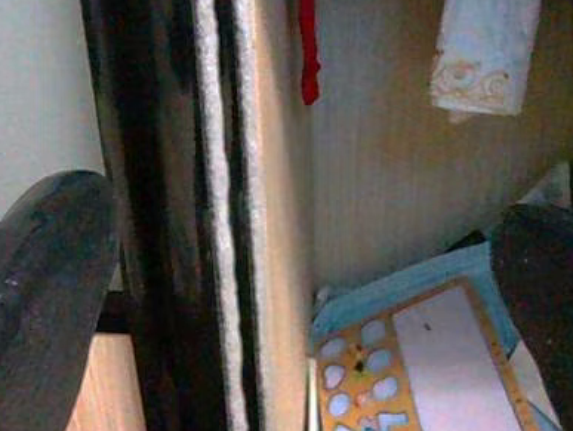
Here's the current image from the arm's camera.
Guess how far the spot at [57, 258] is from the lens. Measure in cm. Write numbers in words. -> seven centimetres
in the picture how much farther away the spot at [430, 285] is than the spot at [508, 51]
Measure in cm. Write numbers in words. -> twenty-seven centimetres
How far does the spot at [150, 128] lie from the point of view of this shot, in cm? Write numbers in words. -> twenty-five centimetres
